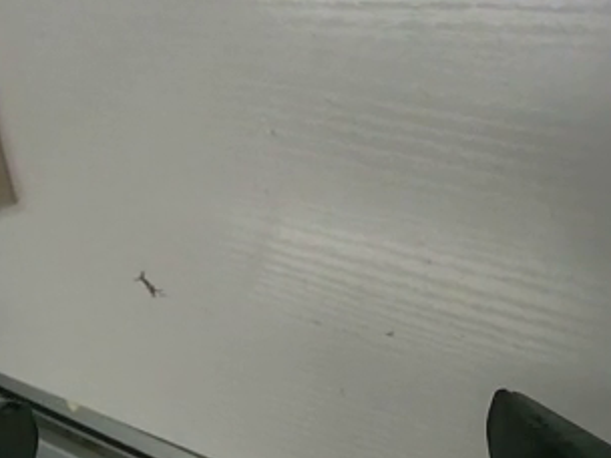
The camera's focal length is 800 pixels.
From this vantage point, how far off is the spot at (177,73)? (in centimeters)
31.9 centimeters from the camera.
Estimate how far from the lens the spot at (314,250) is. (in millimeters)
297 millimeters from the camera.
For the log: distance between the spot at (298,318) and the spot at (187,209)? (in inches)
Around 2.6 inches, point to point.
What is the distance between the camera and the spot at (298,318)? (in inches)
About 12.0 inches from the camera.
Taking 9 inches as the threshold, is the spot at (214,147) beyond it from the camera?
yes
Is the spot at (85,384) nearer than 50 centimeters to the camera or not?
yes
